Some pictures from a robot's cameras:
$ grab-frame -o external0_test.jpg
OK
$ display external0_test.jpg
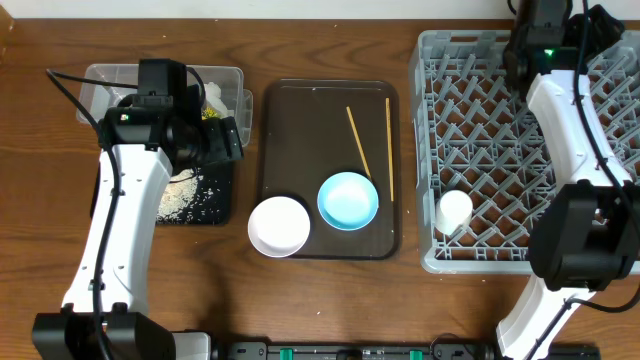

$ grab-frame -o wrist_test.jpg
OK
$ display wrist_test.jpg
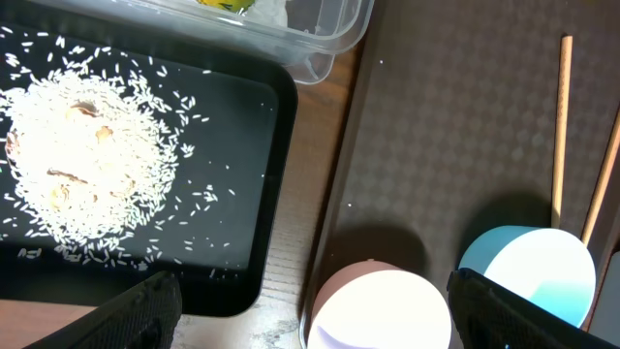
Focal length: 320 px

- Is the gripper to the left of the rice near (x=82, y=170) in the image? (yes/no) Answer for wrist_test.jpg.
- No
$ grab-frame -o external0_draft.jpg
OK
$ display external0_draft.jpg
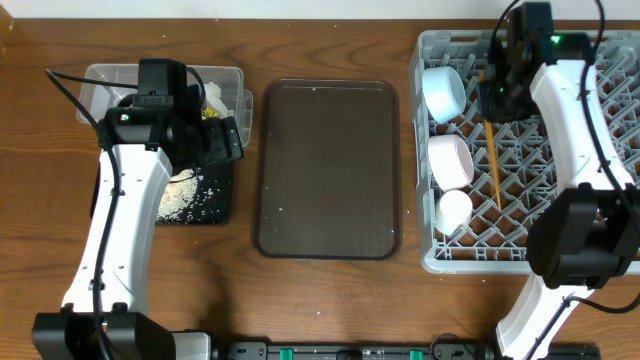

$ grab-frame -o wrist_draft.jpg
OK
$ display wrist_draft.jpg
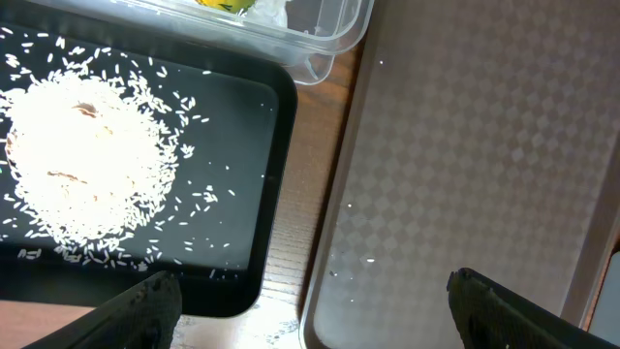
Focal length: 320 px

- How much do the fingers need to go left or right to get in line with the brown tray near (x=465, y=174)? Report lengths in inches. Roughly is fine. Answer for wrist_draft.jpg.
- 6 inches right
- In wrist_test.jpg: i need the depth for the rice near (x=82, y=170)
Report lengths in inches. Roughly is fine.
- 9 inches
